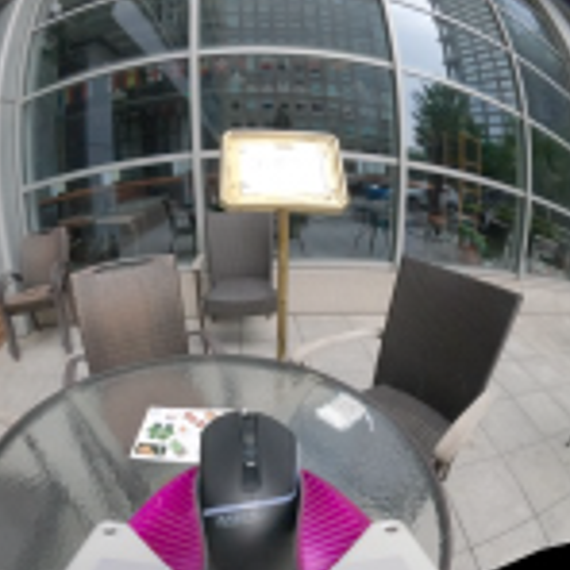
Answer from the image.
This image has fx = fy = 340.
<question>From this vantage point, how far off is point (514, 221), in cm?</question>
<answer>310.3 cm</answer>
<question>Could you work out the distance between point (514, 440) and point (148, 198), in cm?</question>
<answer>334.7 cm</answer>
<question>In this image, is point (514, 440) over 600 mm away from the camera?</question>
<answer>yes</answer>
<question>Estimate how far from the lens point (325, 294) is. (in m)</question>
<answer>3.081 m</answer>
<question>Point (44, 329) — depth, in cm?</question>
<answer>271.2 cm</answer>
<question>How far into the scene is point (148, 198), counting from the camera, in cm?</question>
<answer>279.0 cm</answer>
